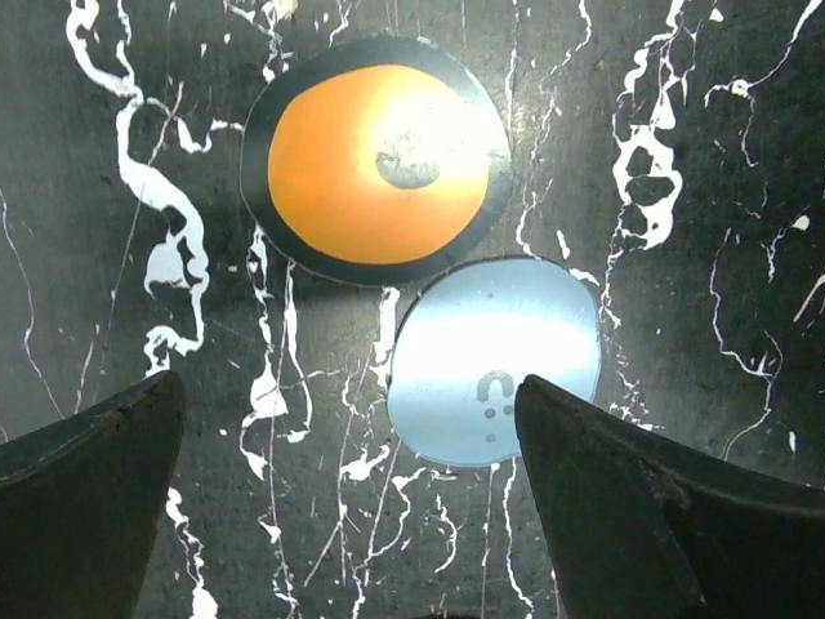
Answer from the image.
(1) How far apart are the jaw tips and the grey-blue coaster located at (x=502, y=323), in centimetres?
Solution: roughly 8.4 cm
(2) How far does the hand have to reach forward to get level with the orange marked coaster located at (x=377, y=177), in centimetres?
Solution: roughly 7.6 cm
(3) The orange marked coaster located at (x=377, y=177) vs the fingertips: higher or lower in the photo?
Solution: higher
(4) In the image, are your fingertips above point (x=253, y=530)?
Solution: yep
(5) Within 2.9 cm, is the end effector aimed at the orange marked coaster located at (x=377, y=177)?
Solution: yep
